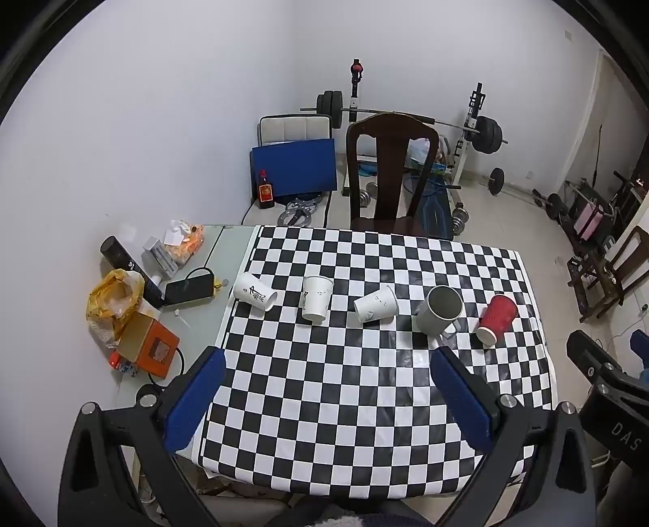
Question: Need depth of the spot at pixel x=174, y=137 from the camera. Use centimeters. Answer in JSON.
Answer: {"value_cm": 57.9}

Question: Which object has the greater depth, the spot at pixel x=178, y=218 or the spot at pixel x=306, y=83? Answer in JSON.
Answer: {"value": "spot at pixel x=306, y=83"}

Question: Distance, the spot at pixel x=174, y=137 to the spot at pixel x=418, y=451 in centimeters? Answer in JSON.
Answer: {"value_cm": 104.9}

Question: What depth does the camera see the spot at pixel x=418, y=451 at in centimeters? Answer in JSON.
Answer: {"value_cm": 39.5}

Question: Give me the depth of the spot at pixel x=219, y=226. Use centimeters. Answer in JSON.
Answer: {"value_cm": 78.8}

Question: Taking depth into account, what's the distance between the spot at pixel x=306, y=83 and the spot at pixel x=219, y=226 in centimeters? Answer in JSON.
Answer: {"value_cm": 172.5}

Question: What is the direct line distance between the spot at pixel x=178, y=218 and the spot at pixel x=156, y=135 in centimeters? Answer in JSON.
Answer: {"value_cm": 29.4}

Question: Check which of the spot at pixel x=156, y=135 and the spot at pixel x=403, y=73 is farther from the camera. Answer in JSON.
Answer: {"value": "spot at pixel x=403, y=73"}

